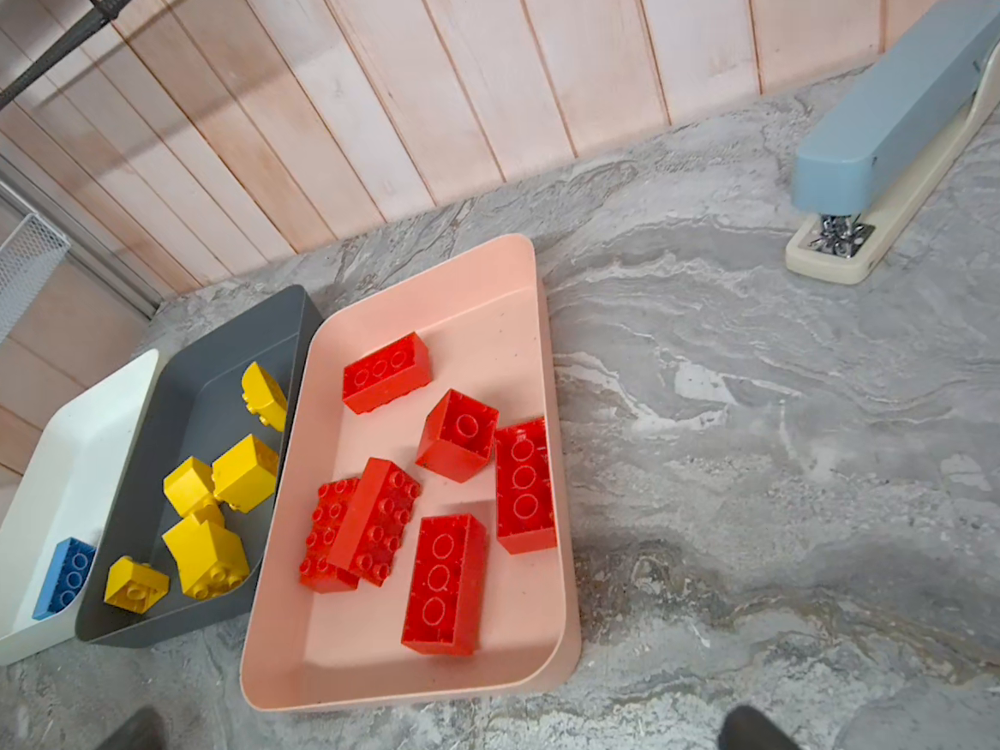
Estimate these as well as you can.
Horizontal side of the blue stapler at (872, 159) where the fingertips appear: left
To reach the blue stapler at (872, 159), the yellow lego at (261, 394) would have to move horizontally in the image, toward the right.
The way the yellow lego at (261, 394) must go, vertically in the frame, to land at the blue stapler at (872, 159) is up.
In distance from the camera, the yellow lego at (261, 394) compared with the blue stapler at (872, 159) is farther.
